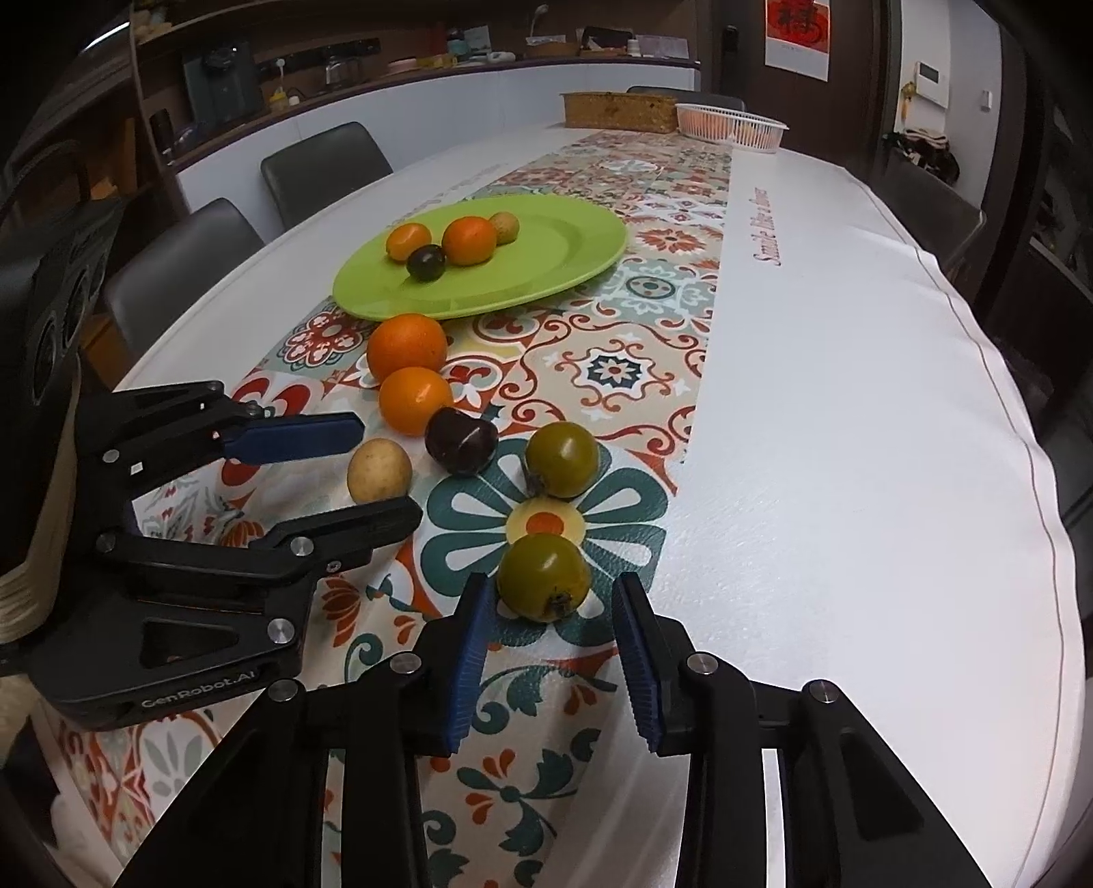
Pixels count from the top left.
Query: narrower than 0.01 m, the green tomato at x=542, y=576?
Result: no
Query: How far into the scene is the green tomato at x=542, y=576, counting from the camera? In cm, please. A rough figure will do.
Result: 12
